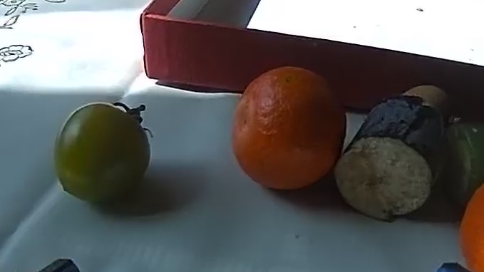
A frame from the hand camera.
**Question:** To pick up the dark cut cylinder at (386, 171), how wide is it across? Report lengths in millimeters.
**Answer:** 30 millimeters

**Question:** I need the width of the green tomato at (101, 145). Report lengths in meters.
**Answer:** I'd put it at 0.033 meters.

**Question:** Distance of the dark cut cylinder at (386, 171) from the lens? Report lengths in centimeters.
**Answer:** That's 17.3 centimeters.

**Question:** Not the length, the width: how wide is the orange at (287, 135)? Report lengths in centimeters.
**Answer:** 3.8 centimeters wide.

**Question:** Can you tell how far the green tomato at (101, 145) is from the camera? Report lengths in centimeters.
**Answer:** Approximately 17.1 centimeters.

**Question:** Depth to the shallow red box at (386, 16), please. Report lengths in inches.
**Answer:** I'd say 12.7 inches.

